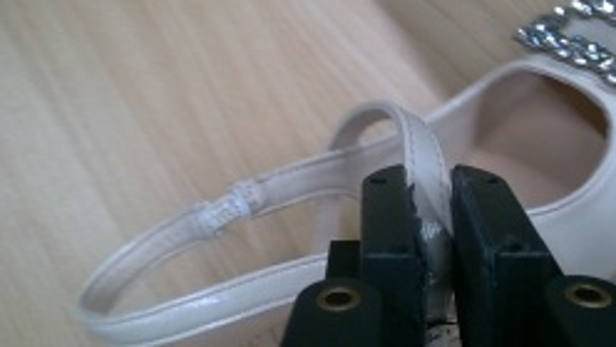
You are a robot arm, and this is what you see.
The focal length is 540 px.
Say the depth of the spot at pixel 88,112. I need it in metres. 0.233
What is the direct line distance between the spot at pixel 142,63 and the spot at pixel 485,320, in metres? 0.200
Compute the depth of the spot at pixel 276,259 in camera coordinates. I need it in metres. 0.214
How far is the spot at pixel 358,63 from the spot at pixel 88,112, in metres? 0.112
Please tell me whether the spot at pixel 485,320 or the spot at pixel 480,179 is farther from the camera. spot at pixel 480,179
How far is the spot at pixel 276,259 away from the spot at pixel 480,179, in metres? 0.130
